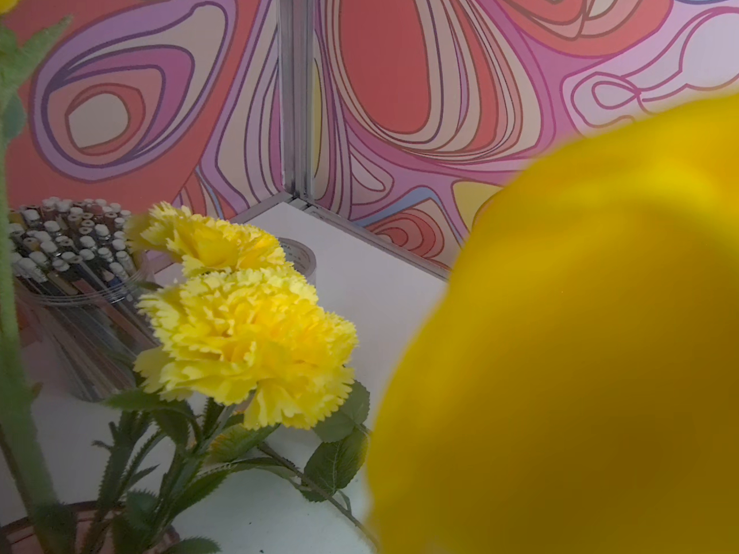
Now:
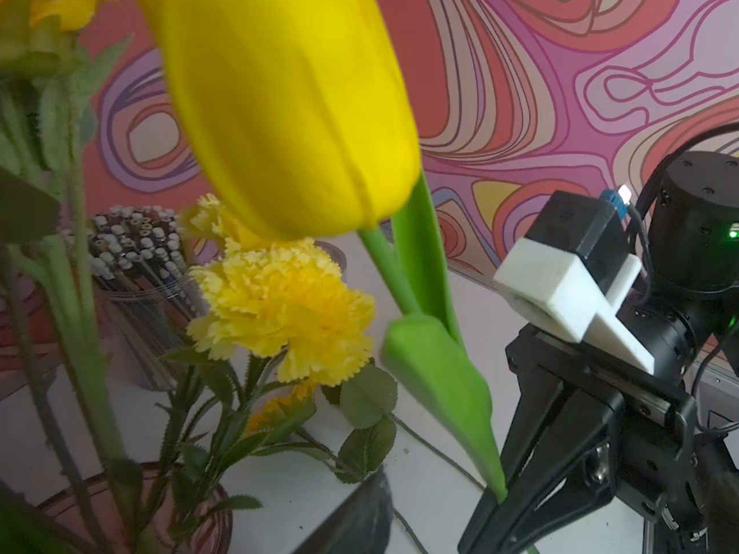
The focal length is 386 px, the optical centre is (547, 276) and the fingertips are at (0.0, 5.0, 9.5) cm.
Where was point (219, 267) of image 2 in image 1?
[175, 297]
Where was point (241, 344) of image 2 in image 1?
[200, 389]
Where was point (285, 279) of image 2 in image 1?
[253, 309]
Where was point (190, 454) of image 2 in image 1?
[135, 500]
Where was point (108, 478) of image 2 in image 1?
[33, 524]
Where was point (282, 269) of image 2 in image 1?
[250, 297]
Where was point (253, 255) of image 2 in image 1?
[215, 277]
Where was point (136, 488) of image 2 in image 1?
[68, 535]
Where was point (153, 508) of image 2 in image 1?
out of view
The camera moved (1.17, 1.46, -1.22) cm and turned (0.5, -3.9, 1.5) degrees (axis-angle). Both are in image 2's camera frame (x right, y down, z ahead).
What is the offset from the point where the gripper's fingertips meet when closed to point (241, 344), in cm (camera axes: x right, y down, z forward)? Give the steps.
Same point in image 1: (200, 389)
Lens distortion: small
Corrected for the turn = (200, 389) rotated by (-0.5, 3.9, -1.5) degrees = (247, 395)
Parallax in y = 395 − 344 = 51 px
Pixels from centre = 395 − 276 = 119 px
Depth = (focal length × move down − pixels from centre × move ahead) / parallax = (386 × 1.46 − 119 × (-1.22)) / 51 = (563.56 − (-145.18)) / 51 = 708.74 / 51 = 13.9 cm
Right of the camera ≈ -11.1 cm
Down from the camera ≈ 2.3 cm
Offset = (right, down, depth) − fingertips = (-11.1, 2.3, 13.9) − (0.0, 5.0, 9.5) = (-11.1, -2.7, 4.4) cm
Between the fingers? no
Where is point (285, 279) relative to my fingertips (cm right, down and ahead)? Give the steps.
Same point in image 1: (253, 309)
Lens distortion: small
Corrected for the turn = (253, 309) rotated by (-0.5, 3.9, -1.5) degrees = (293, 318)
Parallax in y = 318 − 279 = 39 px
Pixels from centre = 318 − 276 = 42 px
Depth = (focal length × move down − pixels from centre × move ahead) / parallax = (386 × 1.46 − 42 × (-1.22)) / 39 = (563.56 − (-51.24)) / 39 = 614.8 / 39 = 15.8 cm
Right of the camera = (x − centre x) × depth / focal length = (285 − 547) × 15.8 / 386 = -10.7 cm
Down from the camera = (y − centre y) × depth / focal length = (279 − 276) × 15.8 / 386 = 0.1 cm
Offset = (right, down, depth) − fingertips = (-10.7, 0.1, 15.8) − (0.0, 5.0, 9.5) = (-10.7, -4.9, 6.3) cm
Between the fingers? no
